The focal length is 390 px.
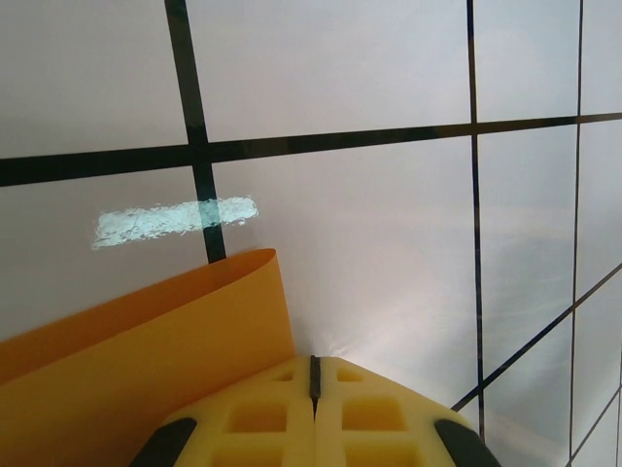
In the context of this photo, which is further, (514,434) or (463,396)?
(514,434)

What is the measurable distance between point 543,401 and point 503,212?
114mm

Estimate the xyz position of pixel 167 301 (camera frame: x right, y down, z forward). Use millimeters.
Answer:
(-27, 12, 73)

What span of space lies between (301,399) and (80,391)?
0.038 meters

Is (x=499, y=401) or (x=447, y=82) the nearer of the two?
(x=447, y=82)

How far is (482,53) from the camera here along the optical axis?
0.133 metres

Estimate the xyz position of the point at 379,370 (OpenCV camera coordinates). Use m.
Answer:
(0.021, 0.040, 0.113)

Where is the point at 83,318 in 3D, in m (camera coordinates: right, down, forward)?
(-0.038, 0.014, 0.064)

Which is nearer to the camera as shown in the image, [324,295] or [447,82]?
[324,295]

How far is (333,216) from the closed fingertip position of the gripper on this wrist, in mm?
39

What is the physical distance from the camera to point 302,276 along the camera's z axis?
0.304 feet

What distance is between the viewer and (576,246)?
206 millimetres

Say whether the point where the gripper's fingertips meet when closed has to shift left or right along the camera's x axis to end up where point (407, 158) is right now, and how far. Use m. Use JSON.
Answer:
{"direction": "right", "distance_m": 0.027}

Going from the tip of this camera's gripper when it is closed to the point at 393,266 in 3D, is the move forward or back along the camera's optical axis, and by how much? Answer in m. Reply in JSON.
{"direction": "forward", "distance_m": 0.019}

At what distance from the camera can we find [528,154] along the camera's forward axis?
0.160 m

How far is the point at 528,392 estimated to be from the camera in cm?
18.3

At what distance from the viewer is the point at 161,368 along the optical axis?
7.1 centimetres

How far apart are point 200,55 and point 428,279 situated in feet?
0.302

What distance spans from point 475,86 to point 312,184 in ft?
0.261

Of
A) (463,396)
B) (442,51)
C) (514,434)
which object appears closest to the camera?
(442,51)

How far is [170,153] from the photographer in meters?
0.071

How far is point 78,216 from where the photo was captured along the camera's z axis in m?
0.063

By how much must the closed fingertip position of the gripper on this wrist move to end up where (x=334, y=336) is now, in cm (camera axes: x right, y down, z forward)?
(0.5, -0.8, 0.7)

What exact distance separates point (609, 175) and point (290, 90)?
0.236 m

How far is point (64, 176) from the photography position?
0.061m

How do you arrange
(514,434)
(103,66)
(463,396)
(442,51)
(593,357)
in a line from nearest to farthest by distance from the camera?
(103,66) < (442,51) < (463,396) < (514,434) < (593,357)

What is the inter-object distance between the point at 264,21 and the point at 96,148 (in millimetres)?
43
